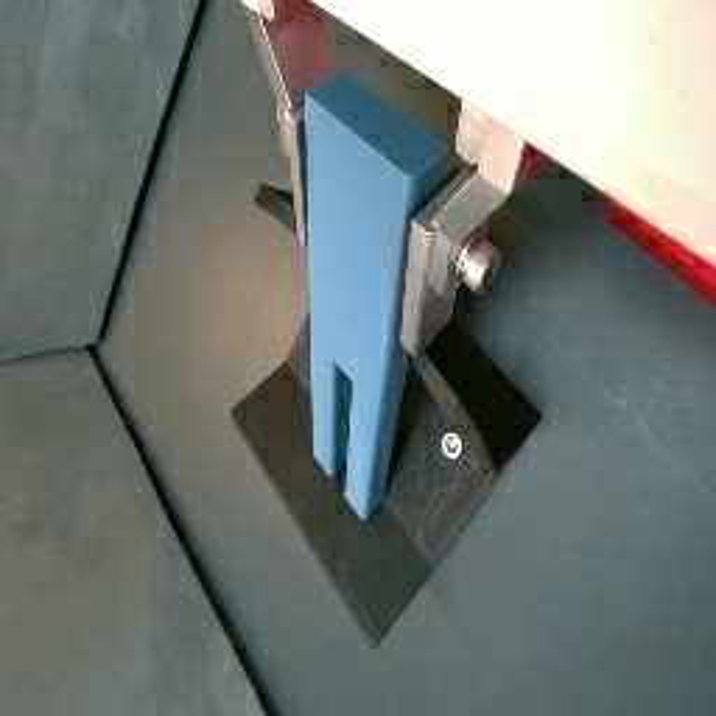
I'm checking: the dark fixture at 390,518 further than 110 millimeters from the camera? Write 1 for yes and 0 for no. 1
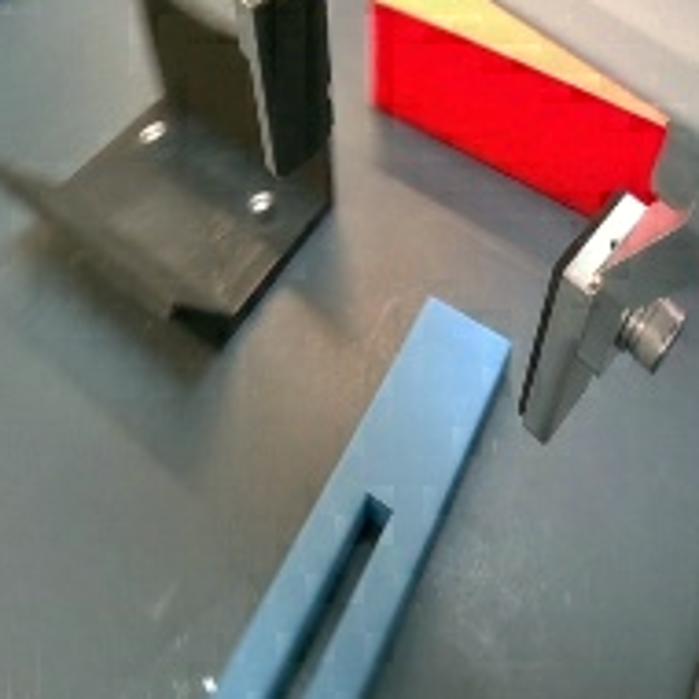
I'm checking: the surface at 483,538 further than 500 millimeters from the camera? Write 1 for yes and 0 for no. 0
